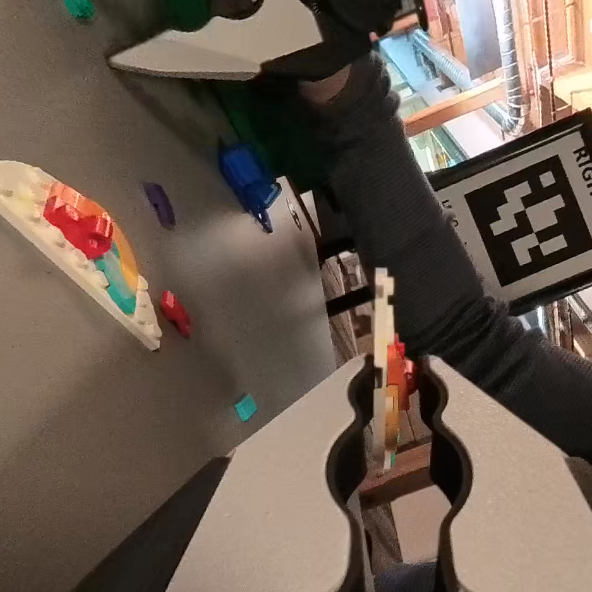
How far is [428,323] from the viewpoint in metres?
0.442

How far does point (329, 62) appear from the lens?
0.989 feet

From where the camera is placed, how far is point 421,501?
355.5cm

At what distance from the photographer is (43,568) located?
0.105 m

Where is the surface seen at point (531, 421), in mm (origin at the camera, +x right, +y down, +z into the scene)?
(205, 108, 404)

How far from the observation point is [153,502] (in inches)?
5.72

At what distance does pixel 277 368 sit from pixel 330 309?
492 millimetres

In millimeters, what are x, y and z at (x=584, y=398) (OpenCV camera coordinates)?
(250, 87, 395)

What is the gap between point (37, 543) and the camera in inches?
4.24

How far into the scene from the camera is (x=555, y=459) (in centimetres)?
8.3

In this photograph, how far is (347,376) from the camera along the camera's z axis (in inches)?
4.66

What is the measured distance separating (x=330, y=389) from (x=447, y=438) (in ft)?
0.099

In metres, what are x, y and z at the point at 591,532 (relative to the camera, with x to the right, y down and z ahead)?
(0.045, 0.036, 0.066)

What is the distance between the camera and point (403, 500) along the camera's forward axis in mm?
3616
